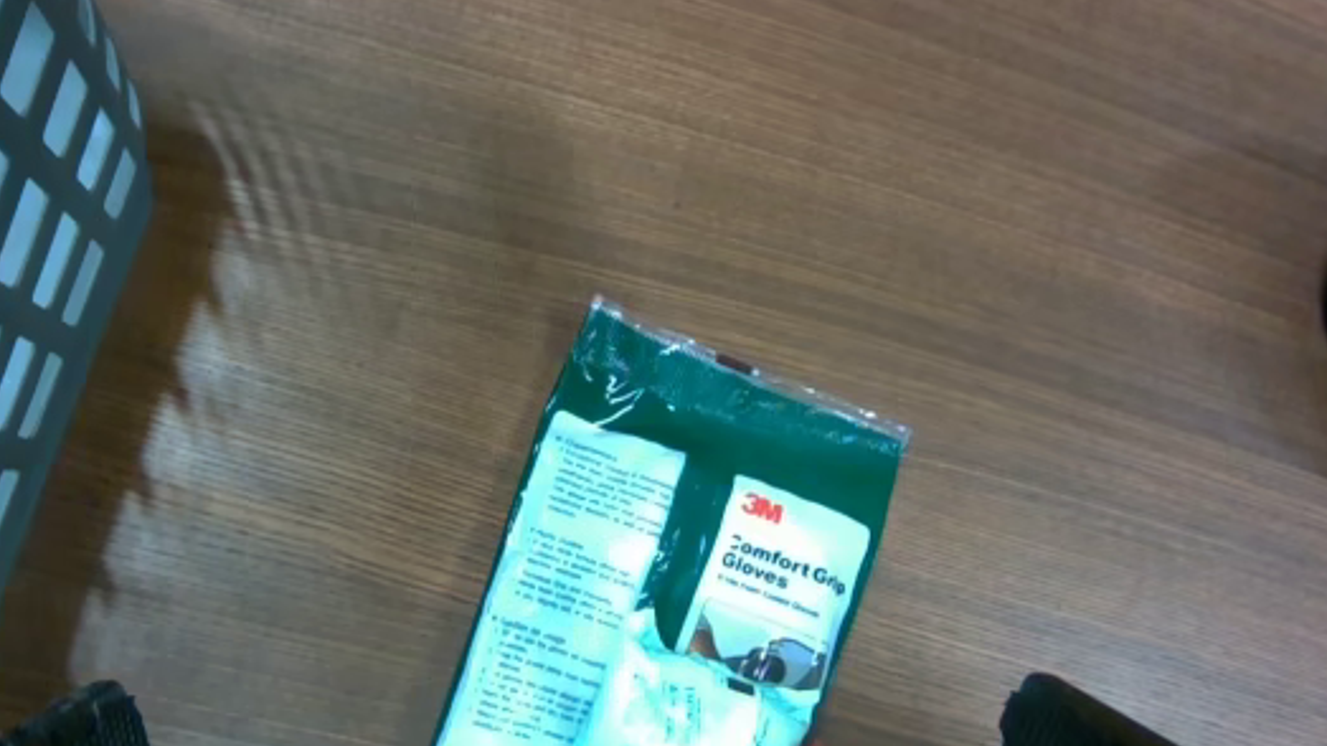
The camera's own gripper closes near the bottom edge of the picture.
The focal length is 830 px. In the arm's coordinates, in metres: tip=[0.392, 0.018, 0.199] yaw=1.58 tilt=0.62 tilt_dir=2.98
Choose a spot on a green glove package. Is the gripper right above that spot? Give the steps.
Green glove package: pixel (693, 531)
Where the gripper would land: (503, 614)
Offset right in the image ≈ 0.068 m
Offset up in the image ≈ 0.030 m
Image right, in the arm's axes = (cos(yaw), sin(yaw)) = (cos(1.58), sin(1.58)) = (-0.009, 1.000)
Image up, in the arm's axes = (-sin(yaw), cos(yaw)) = (-1.000, -0.009)
Move = offset right × image right + offset up × image up = 0.068 × (-0.009, 1.000) + 0.030 × (-1.000, -0.009) = (-0.031, 0.068) m
New position = tip + move = (0.392, 0.018) + (-0.031, 0.068) = (0.361, 0.086) m
Length of the move = √((-0.031)² + 0.068²) = 0.075 m
Lined up (within 0.02 m)? 0.075 ≥ 0.02, so no
